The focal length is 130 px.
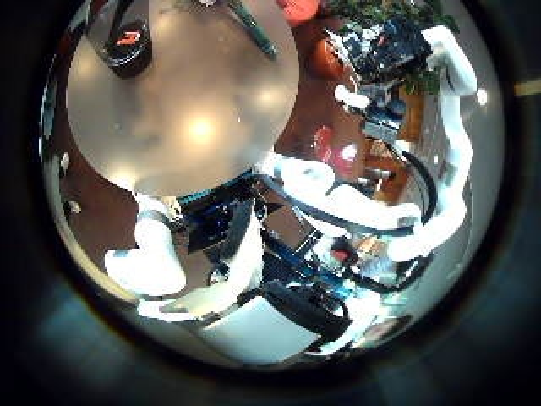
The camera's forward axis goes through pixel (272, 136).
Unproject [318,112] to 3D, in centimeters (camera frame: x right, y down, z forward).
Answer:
(81.8, -44.3, 218.7)

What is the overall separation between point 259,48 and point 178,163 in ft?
1.524

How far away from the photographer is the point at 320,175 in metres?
0.363

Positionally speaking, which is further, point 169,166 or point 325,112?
point 325,112

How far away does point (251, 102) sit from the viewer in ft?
1.378

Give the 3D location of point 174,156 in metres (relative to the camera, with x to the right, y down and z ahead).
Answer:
(-0.255, 0.050, 0.281)

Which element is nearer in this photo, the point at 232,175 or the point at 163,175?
the point at 163,175

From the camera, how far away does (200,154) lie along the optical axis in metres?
0.327

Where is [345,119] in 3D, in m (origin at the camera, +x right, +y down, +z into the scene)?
(2.001, -0.496, 3.203)

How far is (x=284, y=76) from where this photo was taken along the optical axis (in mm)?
513

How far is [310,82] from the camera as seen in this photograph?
193.9 cm

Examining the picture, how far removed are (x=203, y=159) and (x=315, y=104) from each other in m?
2.084

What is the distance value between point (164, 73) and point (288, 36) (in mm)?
535

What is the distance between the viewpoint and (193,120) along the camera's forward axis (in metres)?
0.307

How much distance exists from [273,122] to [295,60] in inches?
13.08

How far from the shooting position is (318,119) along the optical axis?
2.213 m

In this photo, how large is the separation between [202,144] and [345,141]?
380.1cm

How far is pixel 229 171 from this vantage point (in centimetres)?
39.1

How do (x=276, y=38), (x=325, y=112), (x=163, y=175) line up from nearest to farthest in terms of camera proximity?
(x=163, y=175) < (x=276, y=38) < (x=325, y=112)

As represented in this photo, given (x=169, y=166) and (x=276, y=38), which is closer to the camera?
(x=169, y=166)

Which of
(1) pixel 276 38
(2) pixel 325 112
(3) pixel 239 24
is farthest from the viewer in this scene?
(2) pixel 325 112

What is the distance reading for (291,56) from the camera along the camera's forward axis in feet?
1.734

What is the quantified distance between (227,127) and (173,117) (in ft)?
0.512
